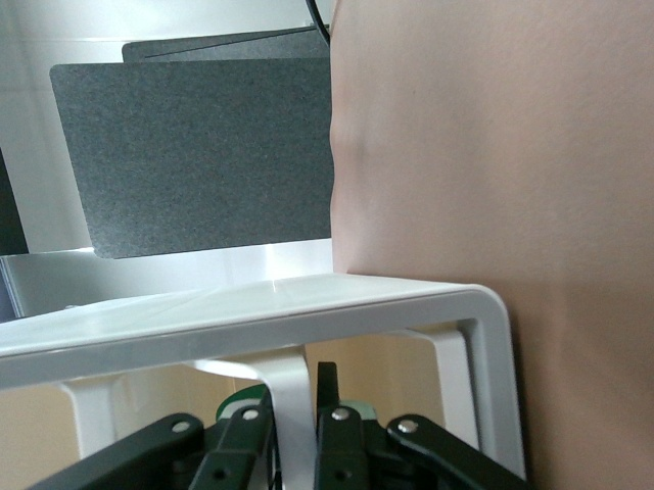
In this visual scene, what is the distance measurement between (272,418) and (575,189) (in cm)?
11.7

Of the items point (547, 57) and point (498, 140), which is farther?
point (498, 140)

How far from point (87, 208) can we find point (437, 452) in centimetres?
290.5

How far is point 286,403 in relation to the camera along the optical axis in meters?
0.133

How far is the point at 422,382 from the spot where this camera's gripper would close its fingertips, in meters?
0.051

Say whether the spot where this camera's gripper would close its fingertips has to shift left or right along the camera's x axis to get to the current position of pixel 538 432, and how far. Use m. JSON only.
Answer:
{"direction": "right", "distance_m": 0.089}

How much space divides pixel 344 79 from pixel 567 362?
36.5cm

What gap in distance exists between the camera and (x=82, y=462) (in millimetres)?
97

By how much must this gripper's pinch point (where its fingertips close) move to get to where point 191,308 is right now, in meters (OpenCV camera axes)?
(-0.059, -0.032, 0.034)

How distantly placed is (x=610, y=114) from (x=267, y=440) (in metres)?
0.129

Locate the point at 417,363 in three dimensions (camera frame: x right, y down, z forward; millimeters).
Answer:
(38, 50, 172)

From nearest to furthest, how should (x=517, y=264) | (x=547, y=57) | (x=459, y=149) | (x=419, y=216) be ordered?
(x=547, y=57)
(x=517, y=264)
(x=459, y=149)
(x=419, y=216)

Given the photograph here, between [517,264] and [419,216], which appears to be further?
[419,216]

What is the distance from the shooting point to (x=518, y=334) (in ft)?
0.511

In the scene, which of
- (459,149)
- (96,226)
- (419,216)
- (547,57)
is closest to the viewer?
(547,57)

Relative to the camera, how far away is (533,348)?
147mm

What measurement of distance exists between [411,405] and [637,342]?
109mm

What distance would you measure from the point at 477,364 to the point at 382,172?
0.192m

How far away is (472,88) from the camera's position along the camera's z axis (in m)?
0.172

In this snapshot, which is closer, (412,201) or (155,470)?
(155,470)

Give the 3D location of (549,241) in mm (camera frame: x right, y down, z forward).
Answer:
(74, -3, 134)

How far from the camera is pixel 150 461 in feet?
0.321

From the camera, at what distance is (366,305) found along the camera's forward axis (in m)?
0.142

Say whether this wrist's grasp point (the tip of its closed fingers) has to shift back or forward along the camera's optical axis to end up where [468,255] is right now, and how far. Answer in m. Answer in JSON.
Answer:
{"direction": "forward", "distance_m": 0.025}

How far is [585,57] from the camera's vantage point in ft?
0.366

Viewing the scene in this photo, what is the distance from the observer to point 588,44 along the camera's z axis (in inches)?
4.33

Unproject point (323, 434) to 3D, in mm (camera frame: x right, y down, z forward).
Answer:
(-2, 51, 109)
